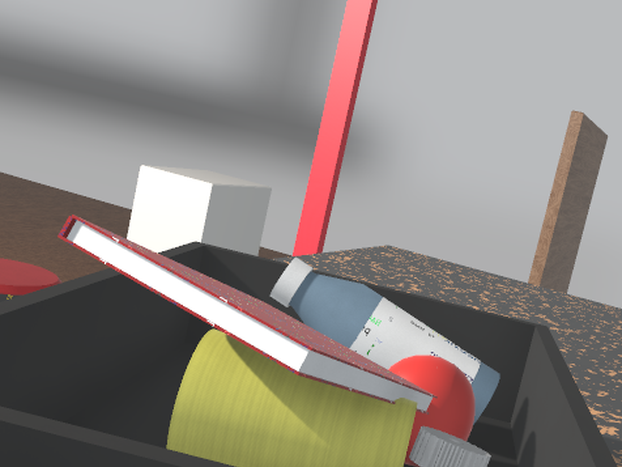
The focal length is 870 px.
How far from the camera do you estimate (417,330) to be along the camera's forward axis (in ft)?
1.755

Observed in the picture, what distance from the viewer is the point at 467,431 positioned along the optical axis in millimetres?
463

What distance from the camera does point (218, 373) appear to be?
38.4cm

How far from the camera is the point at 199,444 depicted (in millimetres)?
379

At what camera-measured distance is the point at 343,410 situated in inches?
14.98

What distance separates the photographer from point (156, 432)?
457 mm

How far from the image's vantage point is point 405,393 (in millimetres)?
400

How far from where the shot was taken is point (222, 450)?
1.243 feet

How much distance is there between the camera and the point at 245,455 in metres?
0.379
